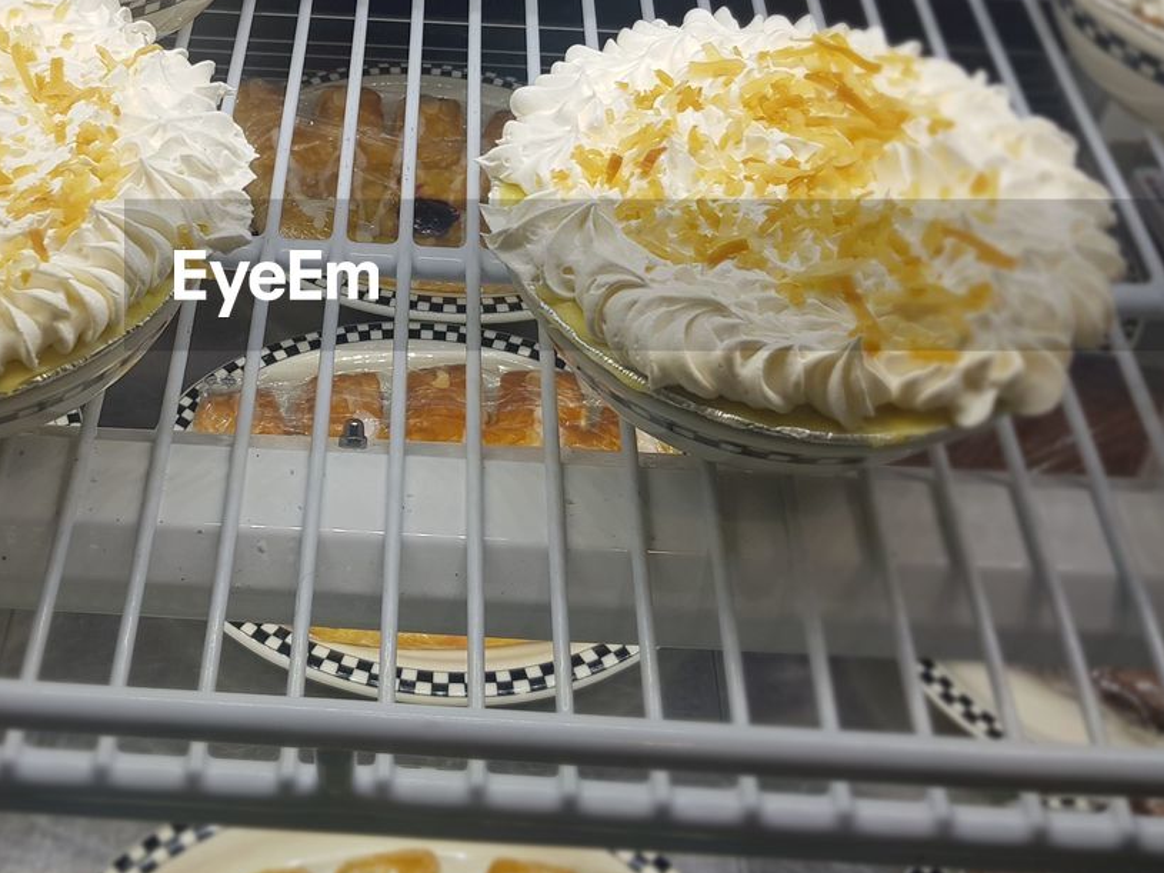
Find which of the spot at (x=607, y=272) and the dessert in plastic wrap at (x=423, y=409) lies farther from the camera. the dessert in plastic wrap at (x=423, y=409)
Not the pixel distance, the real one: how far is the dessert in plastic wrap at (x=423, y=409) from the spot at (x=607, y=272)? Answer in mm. 182 mm
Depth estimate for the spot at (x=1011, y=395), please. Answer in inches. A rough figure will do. 26 in
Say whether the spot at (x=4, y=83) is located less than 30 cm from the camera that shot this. no
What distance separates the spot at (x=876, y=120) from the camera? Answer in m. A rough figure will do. 0.70 m
